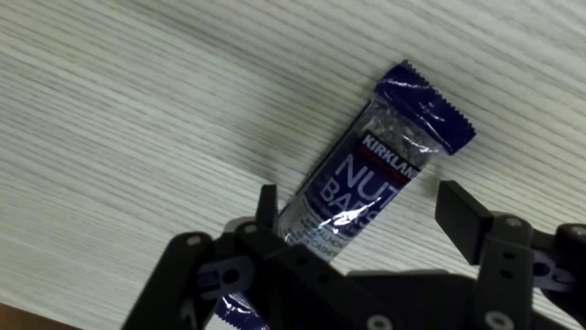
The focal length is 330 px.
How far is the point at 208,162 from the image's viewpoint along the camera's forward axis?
169 millimetres

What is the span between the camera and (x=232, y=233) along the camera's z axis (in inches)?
4.63

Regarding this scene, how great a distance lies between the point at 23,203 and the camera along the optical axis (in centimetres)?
18.1

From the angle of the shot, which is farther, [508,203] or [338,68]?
[508,203]

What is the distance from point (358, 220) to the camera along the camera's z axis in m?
0.15

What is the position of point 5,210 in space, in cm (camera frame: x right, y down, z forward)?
(-15.9, 2.7, 18.3)

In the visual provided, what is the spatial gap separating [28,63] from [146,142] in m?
0.06

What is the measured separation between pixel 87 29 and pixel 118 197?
8.3 cm

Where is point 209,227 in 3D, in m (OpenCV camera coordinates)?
(-0.048, 0.036, 0.183)

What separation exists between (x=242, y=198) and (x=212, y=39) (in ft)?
0.26

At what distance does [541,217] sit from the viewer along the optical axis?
17.5cm

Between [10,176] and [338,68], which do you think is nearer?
[338,68]

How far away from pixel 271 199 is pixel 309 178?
30mm

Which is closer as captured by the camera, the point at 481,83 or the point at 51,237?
the point at 481,83

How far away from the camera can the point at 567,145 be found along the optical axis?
0.524 ft

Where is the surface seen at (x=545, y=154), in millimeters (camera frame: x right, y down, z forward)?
(120, -3, 162)

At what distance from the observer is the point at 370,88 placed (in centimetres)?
15.2

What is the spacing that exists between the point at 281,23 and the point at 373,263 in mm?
135

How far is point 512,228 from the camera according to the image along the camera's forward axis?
113mm

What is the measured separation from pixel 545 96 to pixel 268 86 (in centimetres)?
12.6

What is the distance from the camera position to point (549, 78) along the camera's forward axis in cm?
14.8
